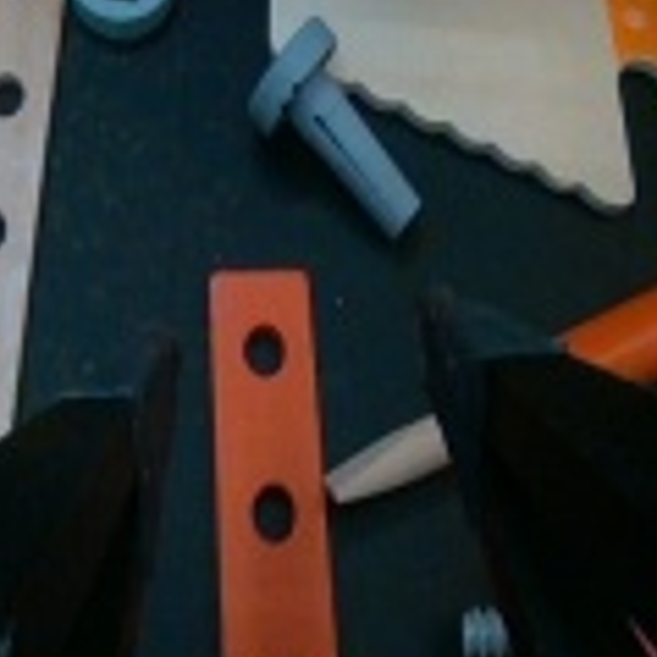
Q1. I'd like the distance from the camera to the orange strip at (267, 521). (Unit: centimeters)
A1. 25.2cm

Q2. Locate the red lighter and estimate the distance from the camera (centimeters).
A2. There isn't a red lighter in this view.

